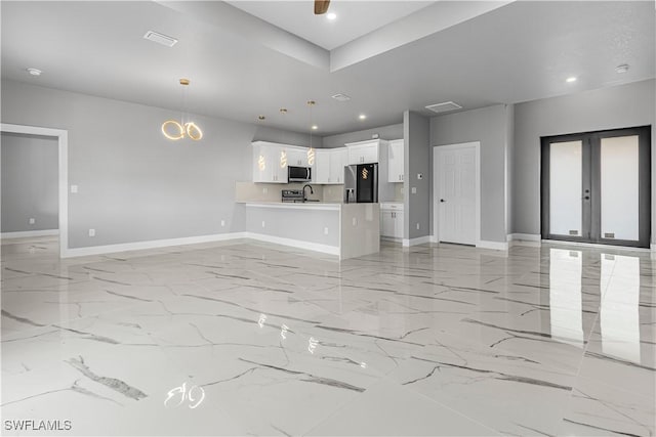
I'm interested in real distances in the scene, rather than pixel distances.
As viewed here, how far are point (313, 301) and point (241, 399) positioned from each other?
157cm

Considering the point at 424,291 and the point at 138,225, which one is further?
the point at 138,225

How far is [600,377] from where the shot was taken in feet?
5.81

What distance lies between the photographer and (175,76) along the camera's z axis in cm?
472

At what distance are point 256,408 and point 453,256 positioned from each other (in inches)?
186

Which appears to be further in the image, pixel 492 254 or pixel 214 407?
pixel 492 254

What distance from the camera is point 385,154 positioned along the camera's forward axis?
25.4 ft

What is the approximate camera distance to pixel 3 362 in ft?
6.26

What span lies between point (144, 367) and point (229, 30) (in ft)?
10.7

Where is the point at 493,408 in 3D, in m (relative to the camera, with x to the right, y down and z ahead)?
(0.75, 0.86, 1.48)

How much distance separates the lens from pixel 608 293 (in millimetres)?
3355

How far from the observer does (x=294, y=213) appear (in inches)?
251

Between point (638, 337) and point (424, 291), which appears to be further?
point (424, 291)

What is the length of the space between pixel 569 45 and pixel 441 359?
4010mm

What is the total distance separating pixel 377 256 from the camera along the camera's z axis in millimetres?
5512

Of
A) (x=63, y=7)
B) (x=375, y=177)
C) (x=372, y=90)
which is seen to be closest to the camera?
(x=63, y=7)

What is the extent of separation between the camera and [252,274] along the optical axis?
13.7 feet

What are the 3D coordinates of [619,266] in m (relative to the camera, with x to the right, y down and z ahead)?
(4.14, 0.68, 4.63)

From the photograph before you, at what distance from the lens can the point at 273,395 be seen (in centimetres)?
158

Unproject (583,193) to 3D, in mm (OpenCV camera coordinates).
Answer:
(5209, -501, 6645)

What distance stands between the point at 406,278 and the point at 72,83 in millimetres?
5717

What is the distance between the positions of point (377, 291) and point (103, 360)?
7.83ft

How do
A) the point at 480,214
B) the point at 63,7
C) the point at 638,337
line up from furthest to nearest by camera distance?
the point at 480,214 > the point at 63,7 > the point at 638,337
